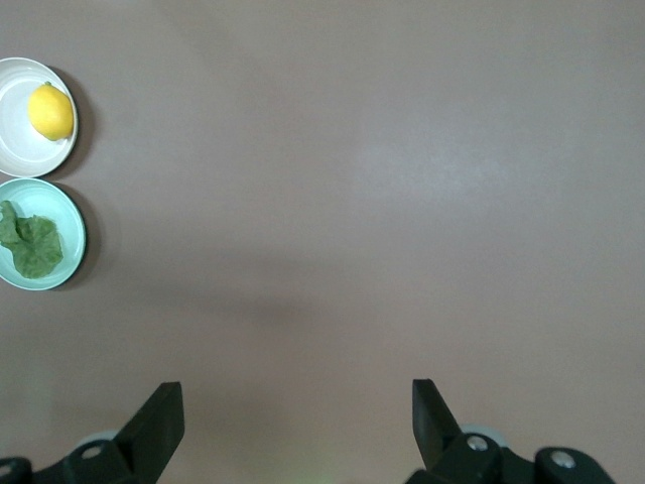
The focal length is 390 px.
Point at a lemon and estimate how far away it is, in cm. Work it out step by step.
Pixel: (50, 111)
Edges: (35, 129), (67, 97)
Span in the image = √((67 - 35)² + (129 - 97)²) = 45 px
True span ≈ 7.3 cm
Depth = focal length × true span / span in the image = 390 × 7.3 / 45 = 63.3 cm
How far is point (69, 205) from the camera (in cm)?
66.9
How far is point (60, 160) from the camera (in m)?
0.65
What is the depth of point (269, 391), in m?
0.68
